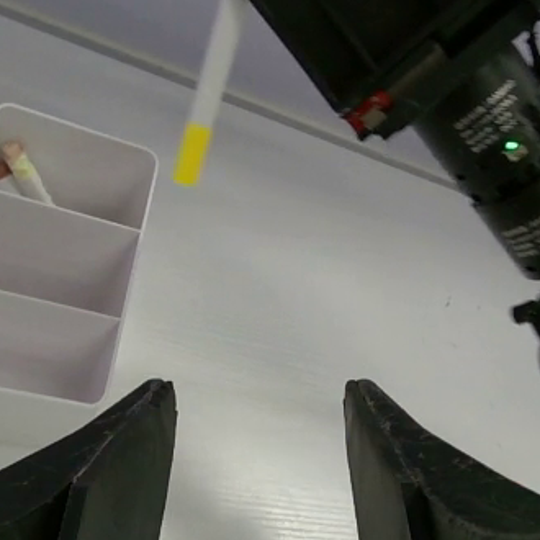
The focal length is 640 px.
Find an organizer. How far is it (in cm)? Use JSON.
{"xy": [40, 279], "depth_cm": 41.1}
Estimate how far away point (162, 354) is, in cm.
47.4
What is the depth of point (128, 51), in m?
0.685
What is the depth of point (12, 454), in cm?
39.1
